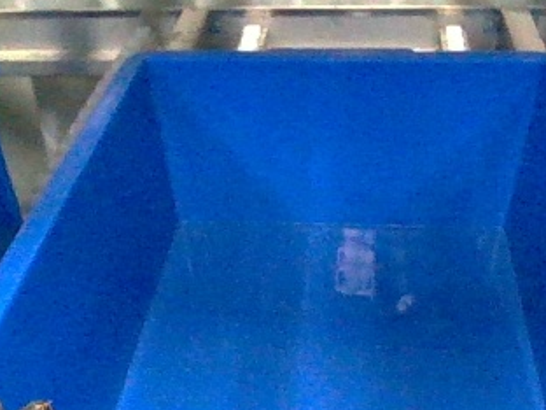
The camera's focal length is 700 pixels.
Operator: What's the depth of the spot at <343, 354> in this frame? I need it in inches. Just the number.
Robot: 22.0
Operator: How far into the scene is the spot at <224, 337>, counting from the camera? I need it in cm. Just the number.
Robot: 58.3
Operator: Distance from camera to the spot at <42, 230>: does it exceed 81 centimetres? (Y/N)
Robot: N
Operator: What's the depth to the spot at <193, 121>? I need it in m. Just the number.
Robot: 0.666
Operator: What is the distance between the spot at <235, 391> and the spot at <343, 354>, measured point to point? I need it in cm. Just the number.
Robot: 9.4
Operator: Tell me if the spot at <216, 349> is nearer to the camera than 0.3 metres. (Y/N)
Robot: N
